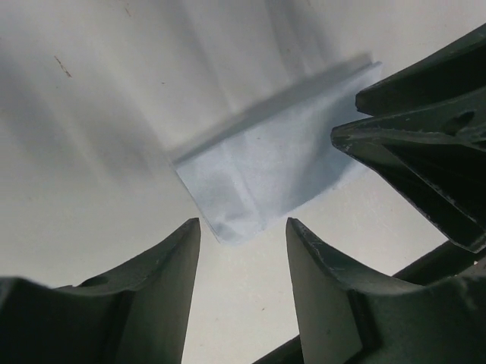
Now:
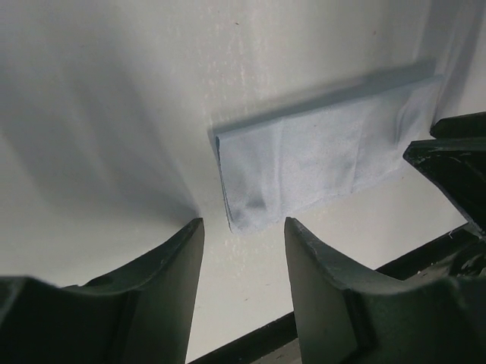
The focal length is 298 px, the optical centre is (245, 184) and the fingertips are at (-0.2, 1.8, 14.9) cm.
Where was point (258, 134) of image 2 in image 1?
[209, 157]
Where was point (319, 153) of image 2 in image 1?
[278, 161]
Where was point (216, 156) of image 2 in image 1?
[180, 182]
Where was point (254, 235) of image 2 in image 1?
[244, 244]
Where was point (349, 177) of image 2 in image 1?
[323, 175]
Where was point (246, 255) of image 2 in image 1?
[245, 264]
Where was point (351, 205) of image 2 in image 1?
[341, 201]
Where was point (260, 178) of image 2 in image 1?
[229, 193]
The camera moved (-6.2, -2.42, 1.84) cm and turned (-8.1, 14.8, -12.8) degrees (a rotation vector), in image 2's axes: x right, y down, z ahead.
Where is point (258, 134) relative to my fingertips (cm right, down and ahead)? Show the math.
Match in image 1: (209, 157)
Lens distortion: small
Without the rotation = (209, 157) rotated by (8.1, -14.8, 12.8) degrees = (138, 93)
Shift in x = 138 - 258 = -120 px
Pixels from centre = 138 - 245 = -107 px
Depth = (focal length × move right - pixels from centre × move ahead) / shift = (298 × (-6.2) - (-107) × 1.84) / (-120) = (-1847.6 - (-196.88)) / (-120) = -1650.72 / (-120) = 13.8 cm
Right of the camera = (x - centre x) × depth / focal length = (258 - 245) × 13.8 / 298 = 0.6 cm
Down from the camera = (y - centre y) × depth / focal length = (134 - 184) × 13.8 / 298 = -2.3 cm
From the fingertips = (right, down, depth) - fingertips = (0.6, -2.3, 13.8) - (-0.2, 1.8, 14.9) = (0.8, -4.1, -1.1) cm
Is that point where the fingertips would close? no
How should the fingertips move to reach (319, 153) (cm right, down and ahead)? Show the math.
Match in image 1: (278, 161)
Lens distortion: small
Without the rotation = (278, 161) rotated by (8.1, -14.8, 12.8) degrees = (210, 117)
Shift in x = 210 - 319 = -109 px
Pixels from centre = 210 - 245 = -35 px
Depth = (focal length × move right - pixels from centre × move ahead) / shift = (298 × (-6.2) - (-35) × 1.84) / (-109) = (-1847.6 - (-64.4)) / (-109) = -1783.2 / (-109) = 16.4 cm
Right of the camera = (x - centre x) × depth / focal length = (319 - 245) × 16.4 / 298 = 4.1 cm
Down from the camera = (y - centre y) × depth / focal length = (153 - 184) × 16.4 / 298 = -1.7 cm
From the fingertips = (right, down, depth) - fingertips = (4.1, -1.7, 16.4) - (-0.2, 1.8, 14.9) = (4.3, -3.5, 1.5) cm
Is that point where the fingertips would close? no
